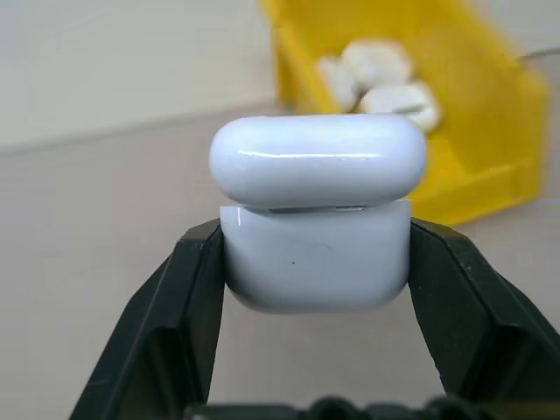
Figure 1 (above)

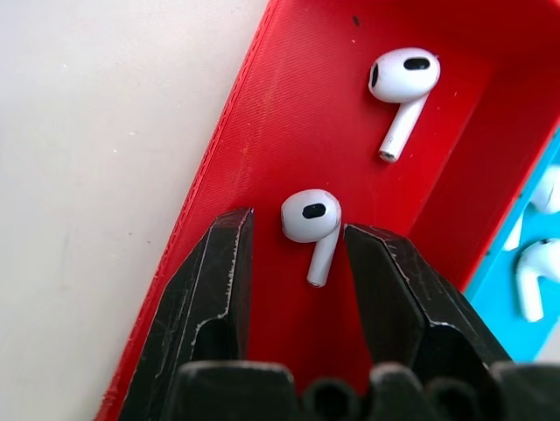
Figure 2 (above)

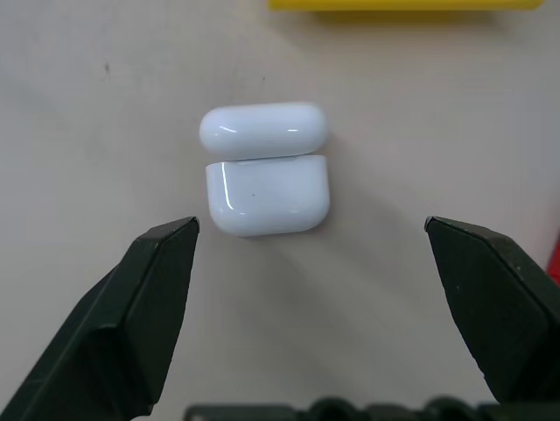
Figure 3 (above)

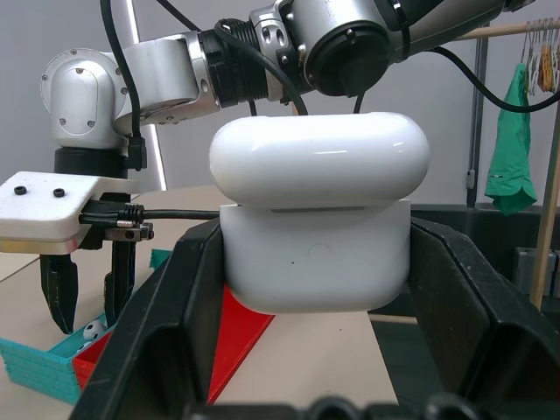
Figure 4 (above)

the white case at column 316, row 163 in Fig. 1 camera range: 7.3 cm
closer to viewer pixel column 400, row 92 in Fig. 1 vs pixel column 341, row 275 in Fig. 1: pixel column 341, row 275 in Fig. 1
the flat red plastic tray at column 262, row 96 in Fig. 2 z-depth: 9.8 cm
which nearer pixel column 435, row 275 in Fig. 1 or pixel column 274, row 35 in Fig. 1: pixel column 435, row 275 in Fig. 1
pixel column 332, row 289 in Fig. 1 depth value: 8.5 cm
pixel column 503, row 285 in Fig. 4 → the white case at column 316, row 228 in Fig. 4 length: 4.0 cm
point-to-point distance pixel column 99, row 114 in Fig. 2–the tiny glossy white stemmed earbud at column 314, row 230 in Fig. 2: 6.8 cm
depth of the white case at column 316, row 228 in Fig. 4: 8.4 cm
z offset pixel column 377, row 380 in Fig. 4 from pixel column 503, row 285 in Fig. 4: 13.1 cm
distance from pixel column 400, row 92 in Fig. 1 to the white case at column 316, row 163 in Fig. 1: 17.3 cm
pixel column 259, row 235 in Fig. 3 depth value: 13.1 cm
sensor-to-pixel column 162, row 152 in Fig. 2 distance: 9.8 cm
